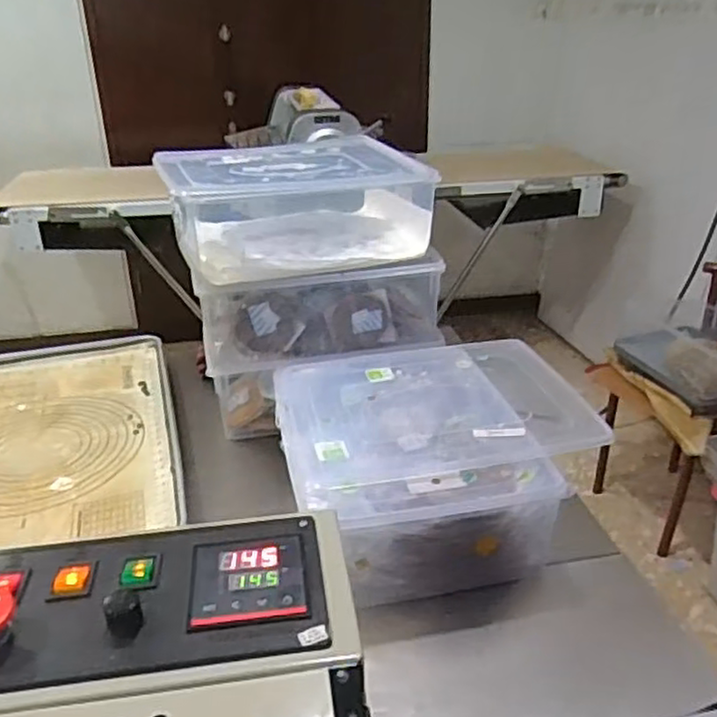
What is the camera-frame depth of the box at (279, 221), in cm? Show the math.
Edges: (173, 221), (435, 198)
Actual size across the view ≈ 40.0 cm
Size in pixels = √((435 − 173)² + (221 − 198)²) = 263 px
Focal length ≈ 700 px
Distance = focal length × actual size / size in pixels = 700 × 40.0 / 263 = 106.5 cm
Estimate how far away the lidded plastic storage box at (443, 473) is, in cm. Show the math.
Edges: (281, 442), (611, 442)
Actual size across the view ≈ 41.9 cm
Size in pixels = 611 − 281 = 330 px
Distance = focal length × actual size / size in pixels = 700 × 41.9 / 330 = 88.9 cm
